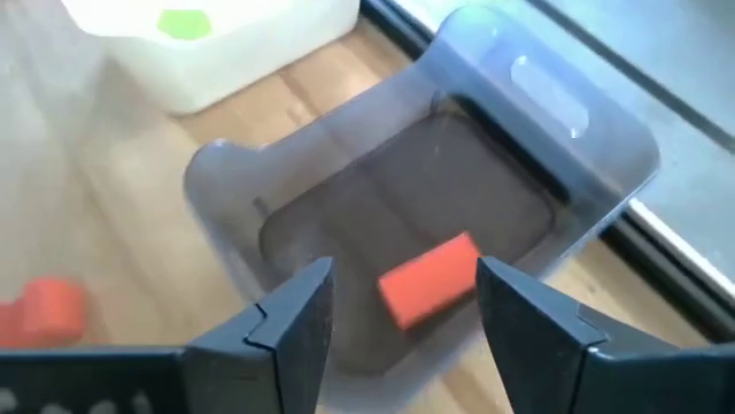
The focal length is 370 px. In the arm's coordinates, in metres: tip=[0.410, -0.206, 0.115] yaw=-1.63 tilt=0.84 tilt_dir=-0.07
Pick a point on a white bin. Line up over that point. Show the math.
White bin: at (230, 33)
Where the gripper would land: (392, 335)
Offset right in the image ≈ -0.106 m
Offset up in the image ≈ 0.177 m
Image right, in the arm's axes = (cos(yaw), sin(yaw)) = (cos(-1.63), sin(-1.63)) = (-0.059, -0.998)
Image up, in the arm's axes = (-sin(yaw), cos(yaw)) = (0.998, -0.059)
Move = offset right × image right + offset up × image up = -0.106 × (-0.059, -0.998) + 0.177 × (0.998, -0.059) = (0.183, 0.095) m
Target = tip + move = (0.410, -0.206) + (0.183, 0.095) = (0.593, -0.111) m
Length of the move = √(0.183² + 0.095²) = 0.206 m
Already lined up (within 0.02 m)? 0.206 ≥ 0.02, so no
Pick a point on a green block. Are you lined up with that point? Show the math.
Green block: at (184, 23)
Where the gripper would land: (392, 335)
Offset right in the image ≈ -0.153 m
Offset up in the image ≈ 0.212 m
Image right, in the arm's axes = (cos(yaw), sin(yaw)) = (cos(-1.63), sin(-1.63)) = (-0.059, -0.998)
Image up, in the arm's axes = (-sin(yaw), cos(yaw)) = (0.998, -0.059)
Move = offset right × image right + offset up × image up = -0.153 × (-0.059, -0.998) + 0.212 × (0.998, -0.059) = (0.221, 0.140) m
Target = tip + move = (0.410, -0.206) + (0.221, 0.140) = (0.631, -0.066) m
Length of the move = √(0.221² + 0.140²) = 0.262 m
Lined up (within 0.02 m)? 0.262 ≥ 0.02, so no
